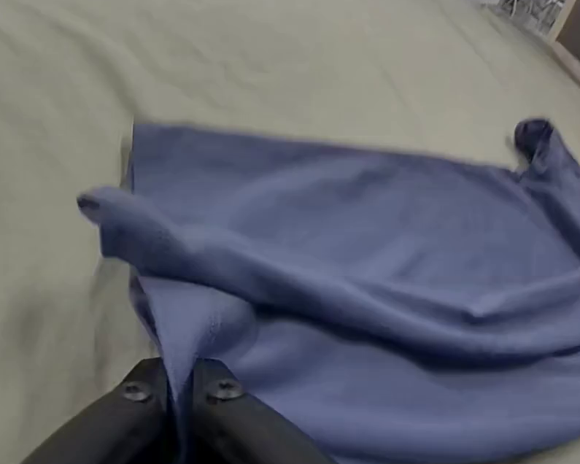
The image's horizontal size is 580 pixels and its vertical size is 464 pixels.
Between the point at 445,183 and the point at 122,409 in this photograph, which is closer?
the point at 122,409

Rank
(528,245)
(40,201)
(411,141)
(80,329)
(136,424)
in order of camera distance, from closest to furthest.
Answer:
(136,424), (80,329), (40,201), (528,245), (411,141)

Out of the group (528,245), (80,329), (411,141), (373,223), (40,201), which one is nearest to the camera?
(80,329)

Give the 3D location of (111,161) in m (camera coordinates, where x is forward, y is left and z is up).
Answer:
(0.279, 0.130, 0.051)

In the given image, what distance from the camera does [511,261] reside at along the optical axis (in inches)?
13.87

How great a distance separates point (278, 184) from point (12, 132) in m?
0.210

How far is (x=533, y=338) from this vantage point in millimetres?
269

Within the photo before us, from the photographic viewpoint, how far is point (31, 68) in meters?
0.309

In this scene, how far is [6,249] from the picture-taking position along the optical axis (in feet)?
0.695

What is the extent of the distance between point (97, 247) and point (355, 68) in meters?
0.387

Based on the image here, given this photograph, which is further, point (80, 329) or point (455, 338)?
point (455, 338)

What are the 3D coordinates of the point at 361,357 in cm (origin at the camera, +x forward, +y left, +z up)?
(22.4, -4.1, -6.9)

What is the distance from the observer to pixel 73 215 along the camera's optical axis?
243 millimetres

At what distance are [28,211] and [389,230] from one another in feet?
0.846

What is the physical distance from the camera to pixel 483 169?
0.419 m

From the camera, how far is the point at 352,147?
366 millimetres

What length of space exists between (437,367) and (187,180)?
0.206 meters

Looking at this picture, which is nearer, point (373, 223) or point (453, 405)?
point (453, 405)

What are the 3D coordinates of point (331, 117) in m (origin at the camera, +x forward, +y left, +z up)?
(0.403, -0.044, 0.112)

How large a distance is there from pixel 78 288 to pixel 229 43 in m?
0.332

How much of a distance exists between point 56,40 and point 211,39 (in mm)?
174

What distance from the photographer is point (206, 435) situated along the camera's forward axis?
0.264 feet

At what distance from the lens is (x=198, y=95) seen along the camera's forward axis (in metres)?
0.358
